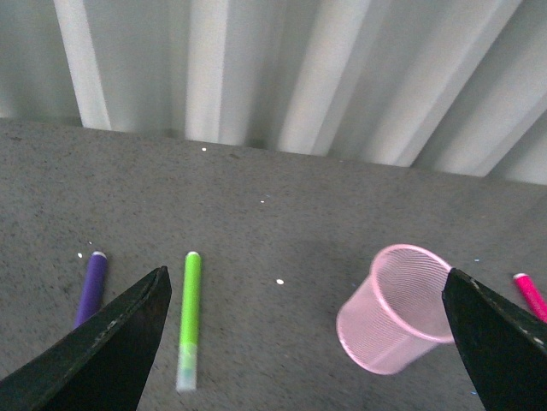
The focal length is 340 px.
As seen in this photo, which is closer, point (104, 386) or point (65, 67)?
point (104, 386)

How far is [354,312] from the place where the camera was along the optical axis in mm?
321

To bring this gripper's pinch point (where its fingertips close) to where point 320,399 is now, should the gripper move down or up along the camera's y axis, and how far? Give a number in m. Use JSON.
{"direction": "down", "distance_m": 0.146}

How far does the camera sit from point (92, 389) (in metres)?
0.06

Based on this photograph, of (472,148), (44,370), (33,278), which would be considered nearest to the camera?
(44,370)

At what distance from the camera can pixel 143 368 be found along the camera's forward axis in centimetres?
8.4

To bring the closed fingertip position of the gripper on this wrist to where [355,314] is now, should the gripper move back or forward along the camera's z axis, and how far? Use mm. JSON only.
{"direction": "forward", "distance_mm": 215}

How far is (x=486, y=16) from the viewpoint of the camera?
1.323ft

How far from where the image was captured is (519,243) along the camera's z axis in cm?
51.7

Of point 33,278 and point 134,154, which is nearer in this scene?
point 33,278

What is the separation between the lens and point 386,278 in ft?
1.09

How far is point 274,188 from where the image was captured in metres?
0.48

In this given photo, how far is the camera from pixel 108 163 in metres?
0.44

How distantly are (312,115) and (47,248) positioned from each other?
1.209 ft

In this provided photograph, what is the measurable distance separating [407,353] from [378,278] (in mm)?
64

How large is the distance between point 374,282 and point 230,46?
31.3cm

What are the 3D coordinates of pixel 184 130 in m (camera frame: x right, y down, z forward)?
(-0.138, -0.124, 0.527)

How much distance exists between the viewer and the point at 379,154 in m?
0.58

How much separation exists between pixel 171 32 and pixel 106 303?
0.34 m

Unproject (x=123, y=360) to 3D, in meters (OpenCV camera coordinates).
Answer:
(-0.033, 0.033, 0.074)

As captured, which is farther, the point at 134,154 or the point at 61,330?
the point at 134,154

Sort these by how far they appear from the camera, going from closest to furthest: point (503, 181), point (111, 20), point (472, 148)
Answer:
point (111, 20)
point (472, 148)
point (503, 181)

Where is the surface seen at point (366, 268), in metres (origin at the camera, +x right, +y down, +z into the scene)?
(0.113, 0.070, 0.416)

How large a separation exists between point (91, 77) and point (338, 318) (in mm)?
411

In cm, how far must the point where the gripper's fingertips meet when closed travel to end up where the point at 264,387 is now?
23.7

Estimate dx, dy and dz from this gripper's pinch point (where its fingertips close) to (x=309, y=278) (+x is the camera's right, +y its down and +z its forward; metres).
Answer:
(0.032, 0.056, 0.285)

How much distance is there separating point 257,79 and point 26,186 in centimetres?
31.3
